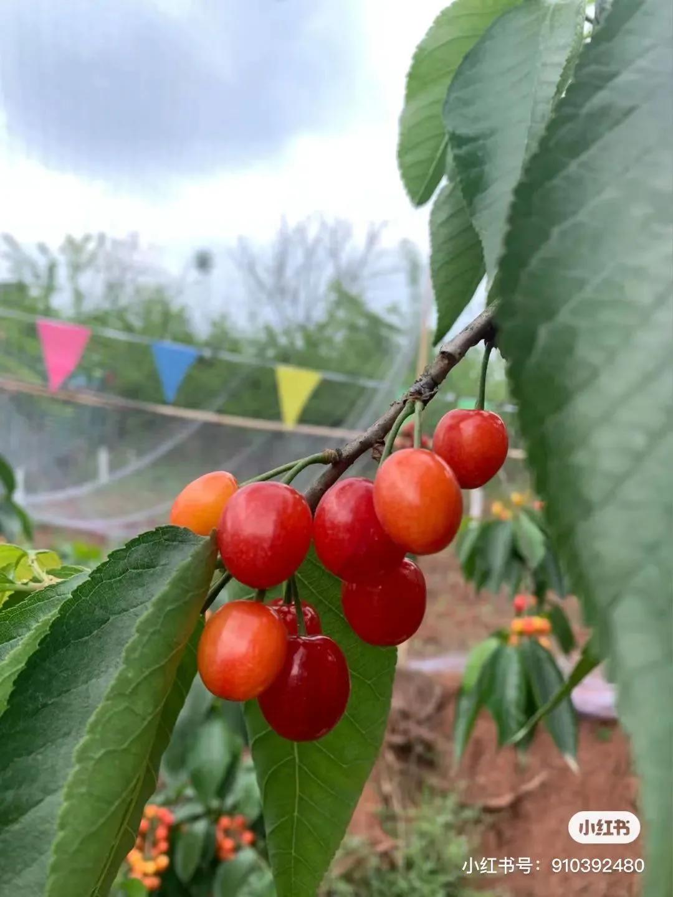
> How far does the camera sit from the green leaf at x=452, y=258 (cm)?
29.6
> Could you tell me the width of the brown woody branch at x=412, y=393 (cm)?
0.5
> Need depth of the brown woody branch at x=412, y=393 from the camera. (in cm)
23.2
> Set the gripper width for the cluster of cherries at x=343, y=549: how wide is it (cm)?
4.7
> Before the grasp: does the red cherry at x=264, y=534 fit within a 4 cm grip aperture?
Yes.
> longest dimension the cluster of cherries at x=343, y=549
(in cm)
7.4
